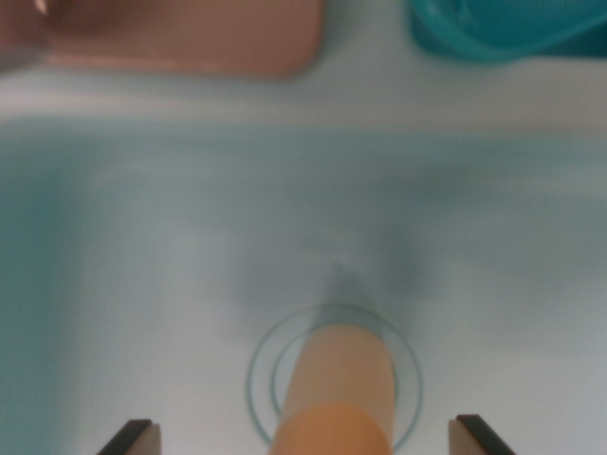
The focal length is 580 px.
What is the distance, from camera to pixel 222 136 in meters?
0.18

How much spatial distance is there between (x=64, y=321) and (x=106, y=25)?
0.377 feet

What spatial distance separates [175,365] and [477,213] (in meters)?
0.11

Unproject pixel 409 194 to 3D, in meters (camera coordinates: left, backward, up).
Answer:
(-0.033, -0.187, 0.013)

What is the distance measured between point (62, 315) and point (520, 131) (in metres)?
0.15

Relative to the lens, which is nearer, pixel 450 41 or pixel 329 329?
pixel 450 41

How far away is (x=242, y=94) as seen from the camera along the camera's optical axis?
12.3 cm

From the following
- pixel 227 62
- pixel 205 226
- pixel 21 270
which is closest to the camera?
pixel 227 62

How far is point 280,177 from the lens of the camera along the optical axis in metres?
0.19

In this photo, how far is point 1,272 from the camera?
16.1cm

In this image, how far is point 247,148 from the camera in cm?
18.4

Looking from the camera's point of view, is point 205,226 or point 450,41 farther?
point 205,226

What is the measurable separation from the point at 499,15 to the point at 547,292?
0.10m

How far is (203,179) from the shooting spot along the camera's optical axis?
0.617ft

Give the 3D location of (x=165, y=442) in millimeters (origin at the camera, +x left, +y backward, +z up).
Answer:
(49, -201, -72)

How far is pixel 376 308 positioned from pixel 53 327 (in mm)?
105

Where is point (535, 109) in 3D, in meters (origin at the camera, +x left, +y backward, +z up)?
(-0.050, -0.127, 0.027)

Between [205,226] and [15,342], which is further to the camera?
[205,226]

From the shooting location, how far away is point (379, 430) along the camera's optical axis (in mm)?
126

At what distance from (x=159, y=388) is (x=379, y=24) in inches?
5.49

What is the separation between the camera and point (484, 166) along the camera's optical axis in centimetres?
18.4

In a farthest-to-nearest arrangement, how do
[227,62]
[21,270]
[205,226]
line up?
[205,226], [21,270], [227,62]

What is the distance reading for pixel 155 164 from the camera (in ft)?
0.61
